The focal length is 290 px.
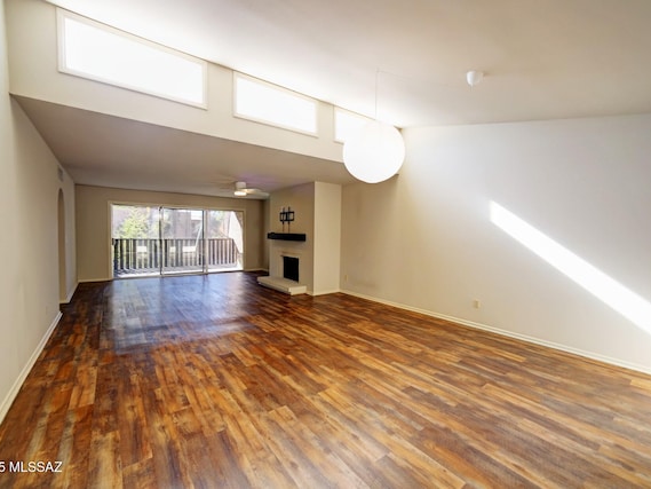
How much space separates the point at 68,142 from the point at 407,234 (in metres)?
4.88

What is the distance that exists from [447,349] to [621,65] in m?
2.93

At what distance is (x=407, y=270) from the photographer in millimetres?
5042

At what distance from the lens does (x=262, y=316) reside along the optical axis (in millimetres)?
4558

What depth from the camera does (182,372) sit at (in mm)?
2729

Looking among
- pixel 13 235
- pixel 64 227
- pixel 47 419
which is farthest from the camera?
pixel 64 227

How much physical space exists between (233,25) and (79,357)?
3490mm

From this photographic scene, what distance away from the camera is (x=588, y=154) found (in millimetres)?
3195

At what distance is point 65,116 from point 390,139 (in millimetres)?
3036

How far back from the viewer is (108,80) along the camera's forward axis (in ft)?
8.86

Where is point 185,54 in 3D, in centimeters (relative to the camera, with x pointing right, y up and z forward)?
(-144, 197, 306)

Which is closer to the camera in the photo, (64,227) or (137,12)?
(137,12)

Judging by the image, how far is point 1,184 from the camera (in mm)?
2160

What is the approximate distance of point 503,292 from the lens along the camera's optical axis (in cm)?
389

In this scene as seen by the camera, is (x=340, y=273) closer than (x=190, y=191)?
Yes

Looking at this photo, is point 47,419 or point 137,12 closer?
point 47,419

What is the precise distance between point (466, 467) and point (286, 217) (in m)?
5.91

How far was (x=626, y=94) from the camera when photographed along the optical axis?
8.37 ft

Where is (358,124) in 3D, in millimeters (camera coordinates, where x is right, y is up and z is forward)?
(524, 1878, 4563)

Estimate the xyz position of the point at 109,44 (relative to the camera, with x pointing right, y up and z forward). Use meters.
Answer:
(-1.99, 1.85, 2.73)

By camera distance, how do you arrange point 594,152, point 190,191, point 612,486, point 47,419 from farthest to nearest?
point 190,191, point 594,152, point 47,419, point 612,486

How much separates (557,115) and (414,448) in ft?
12.1

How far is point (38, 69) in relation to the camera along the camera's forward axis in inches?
96.1
